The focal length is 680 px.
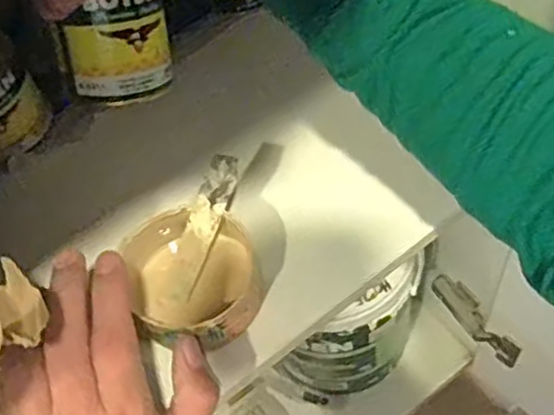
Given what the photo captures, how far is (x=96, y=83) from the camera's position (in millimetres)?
425

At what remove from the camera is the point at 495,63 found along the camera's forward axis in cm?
31.9

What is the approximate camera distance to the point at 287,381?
0.80 meters

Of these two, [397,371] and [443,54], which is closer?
[443,54]

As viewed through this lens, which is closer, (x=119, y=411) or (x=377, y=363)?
(x=119, y=411)

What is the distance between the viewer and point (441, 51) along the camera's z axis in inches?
12.80

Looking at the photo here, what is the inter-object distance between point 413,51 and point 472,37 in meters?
0.03

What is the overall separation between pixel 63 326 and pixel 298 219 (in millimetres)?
184

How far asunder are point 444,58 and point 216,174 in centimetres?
16.1

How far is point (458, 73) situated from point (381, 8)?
49mm

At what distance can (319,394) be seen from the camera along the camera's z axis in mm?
784

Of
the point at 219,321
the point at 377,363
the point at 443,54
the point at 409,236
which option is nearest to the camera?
the point at 443,54

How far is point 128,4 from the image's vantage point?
406 millimetres

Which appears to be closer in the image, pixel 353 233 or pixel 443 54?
pixel 443 54

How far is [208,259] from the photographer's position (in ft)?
1.43

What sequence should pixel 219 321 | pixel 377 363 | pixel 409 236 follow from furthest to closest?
1. pixel 377 363
2. pixel 409 236
3. pixel 219 321

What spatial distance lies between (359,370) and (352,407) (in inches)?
2.61

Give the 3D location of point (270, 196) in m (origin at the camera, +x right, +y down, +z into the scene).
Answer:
(-0.004, -0.008, 0.476)

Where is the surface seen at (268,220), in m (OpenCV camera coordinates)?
(-0.006, 0.009, 0.466)

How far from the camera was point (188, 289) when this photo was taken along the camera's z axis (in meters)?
0.43

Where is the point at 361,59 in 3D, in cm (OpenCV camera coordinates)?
(4.4, -7.6, 35.0)

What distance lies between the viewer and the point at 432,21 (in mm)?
323

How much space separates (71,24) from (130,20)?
35 mm
